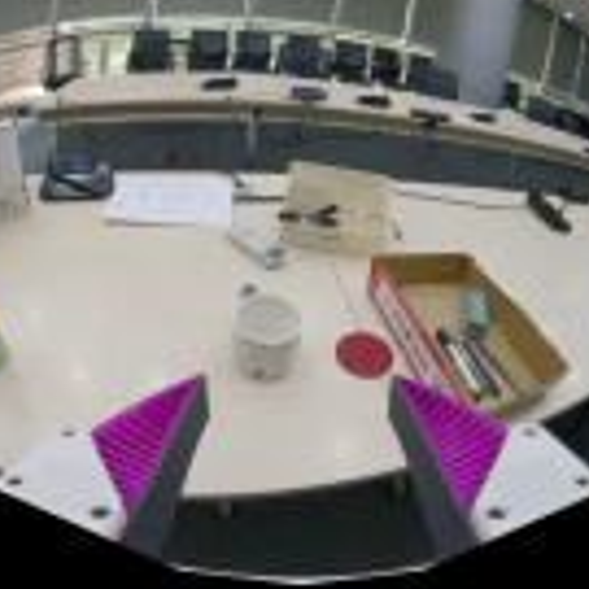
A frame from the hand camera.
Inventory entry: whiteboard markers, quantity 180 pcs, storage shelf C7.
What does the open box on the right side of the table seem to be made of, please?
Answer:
It seems to be made of cardboard.
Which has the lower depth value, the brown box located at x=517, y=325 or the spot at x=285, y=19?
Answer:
The brown box located at x=517, y=325.
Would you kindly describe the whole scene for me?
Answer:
This looks like a meeting room with long, pale tables and a row of dark chairs in the background. On the nearest table there are a mug, some paper, an open box holding a few items, and other small objects. Two gripper fingers reach in from the bottom of the view.
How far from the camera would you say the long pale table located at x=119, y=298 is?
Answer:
0.6 m.
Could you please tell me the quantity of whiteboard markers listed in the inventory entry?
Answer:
The listed quantity of whiteboard markers is 180 pcs.
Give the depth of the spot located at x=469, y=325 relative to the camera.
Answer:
0.6 m.
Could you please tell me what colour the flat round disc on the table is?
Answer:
The flat round disc is red.
